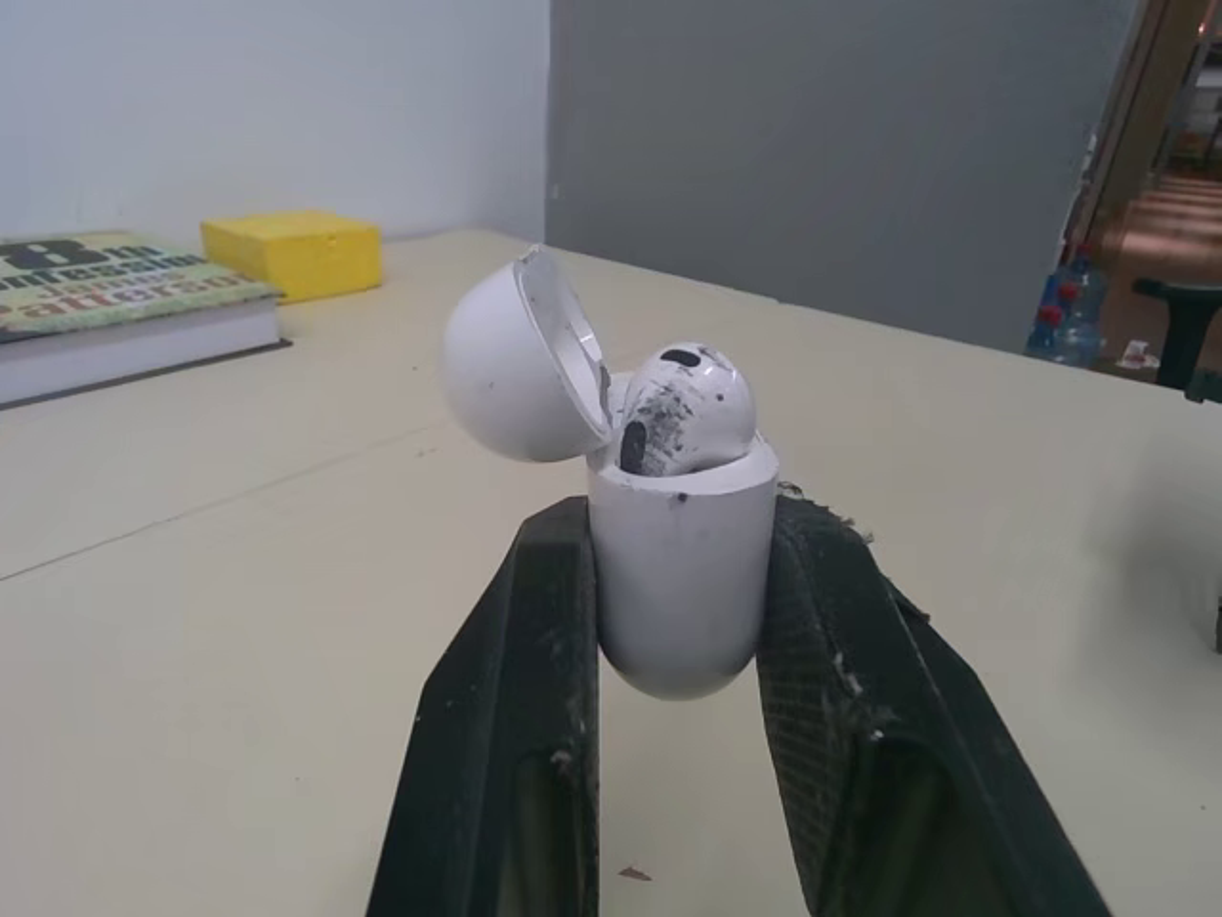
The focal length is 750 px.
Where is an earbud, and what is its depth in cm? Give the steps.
Position in the image: (690, 405)
Endpoints: (625, 409), (755, 409)
Size in the image = 755 - 625 = 130 px
True size ≈ 1.3 cm
Depth = focal length * true size / size in the image = 750 * 1.3 / 130 = 7.5 cm
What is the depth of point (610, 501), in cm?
7.5
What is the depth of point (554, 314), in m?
0.08
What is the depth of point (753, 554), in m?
0.07
